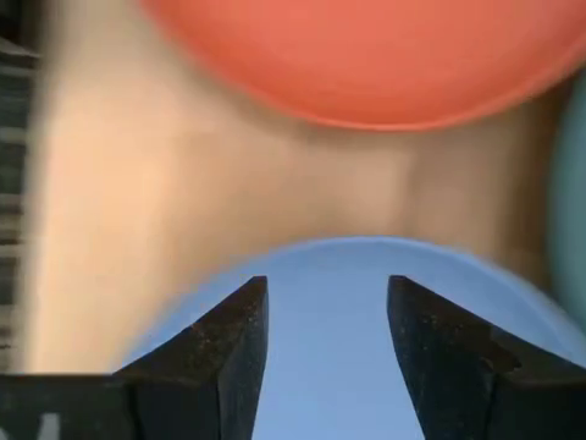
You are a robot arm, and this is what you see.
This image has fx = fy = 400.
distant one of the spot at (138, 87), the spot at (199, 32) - the spot at (138, 87)
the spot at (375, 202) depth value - 6in
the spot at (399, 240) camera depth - 6in
